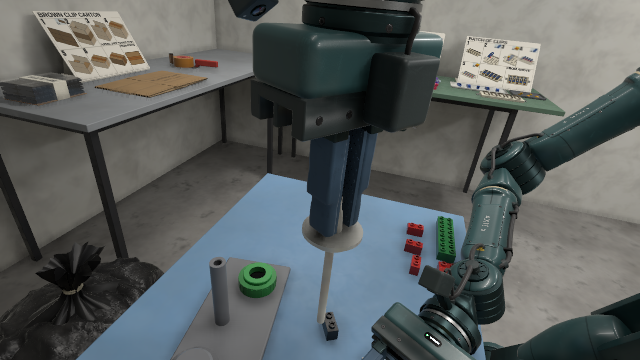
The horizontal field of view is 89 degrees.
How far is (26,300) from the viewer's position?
0.816 metres

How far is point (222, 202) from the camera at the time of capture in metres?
2.103

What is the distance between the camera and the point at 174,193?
7.050ft

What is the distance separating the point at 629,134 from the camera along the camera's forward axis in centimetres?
209.0

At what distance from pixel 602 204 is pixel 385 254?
8.245 ft

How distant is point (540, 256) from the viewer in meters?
1.887

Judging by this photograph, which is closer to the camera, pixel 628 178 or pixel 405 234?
pixel 405 234

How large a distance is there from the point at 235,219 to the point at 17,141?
137.2cm

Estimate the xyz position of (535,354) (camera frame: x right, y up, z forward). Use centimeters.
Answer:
(42.9, -34.8, 65.6)

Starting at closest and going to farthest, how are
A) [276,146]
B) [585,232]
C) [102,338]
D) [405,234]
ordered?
1. [102,338]
2. [405,234]
3. [585,232]
4. [276,146]

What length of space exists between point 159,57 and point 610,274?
9.591 feet

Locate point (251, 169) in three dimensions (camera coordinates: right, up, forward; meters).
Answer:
(-0.528, 0.081, 2.538)

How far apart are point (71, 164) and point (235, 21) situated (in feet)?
5.032

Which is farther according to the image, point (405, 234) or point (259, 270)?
point (405, 234)

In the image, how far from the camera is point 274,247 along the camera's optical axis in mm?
618

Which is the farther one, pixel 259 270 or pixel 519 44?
pixel 519 44

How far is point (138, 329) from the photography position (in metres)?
0.447

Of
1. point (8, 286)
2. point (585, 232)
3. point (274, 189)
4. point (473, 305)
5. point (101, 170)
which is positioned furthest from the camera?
point (585, 232)

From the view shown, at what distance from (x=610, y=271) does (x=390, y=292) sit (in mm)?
1989

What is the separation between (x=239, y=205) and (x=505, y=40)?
204.6cm

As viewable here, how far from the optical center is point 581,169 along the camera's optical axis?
2258 mm

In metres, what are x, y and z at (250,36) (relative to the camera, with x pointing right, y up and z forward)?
(-0.533, 1.100, 2.527)

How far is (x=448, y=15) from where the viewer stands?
6.877 feet
